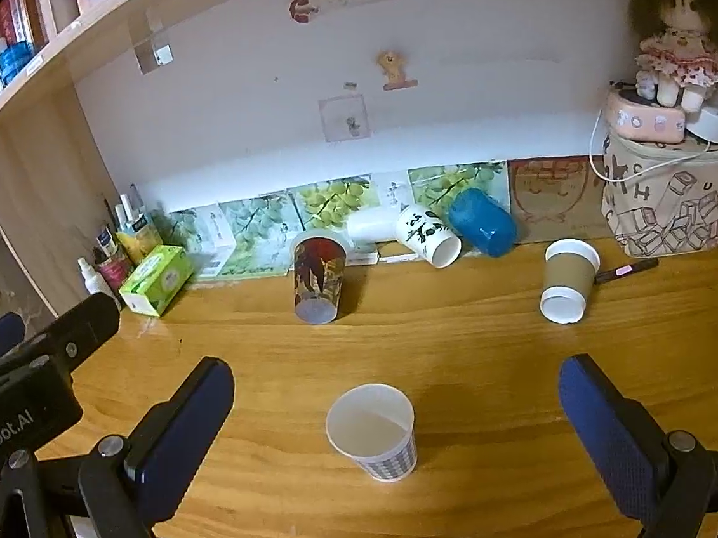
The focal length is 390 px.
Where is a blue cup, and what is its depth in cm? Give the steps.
Location: (478, 217)
Edges: (454, 200), (512, 247)
Size in the image = √((512 − 454)² + (247 − 200)²) = 75 px
True size ≈ 11.2 cm
Distance from the camera = focal length × true size ÷ size in the image = 390 × 11.2 ÷ 75 = 58.2 cm
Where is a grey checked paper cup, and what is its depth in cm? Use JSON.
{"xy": [368, 423], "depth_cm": 29.3}
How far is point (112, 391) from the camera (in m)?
0.458
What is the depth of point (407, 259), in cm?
59.3
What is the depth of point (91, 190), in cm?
61.0
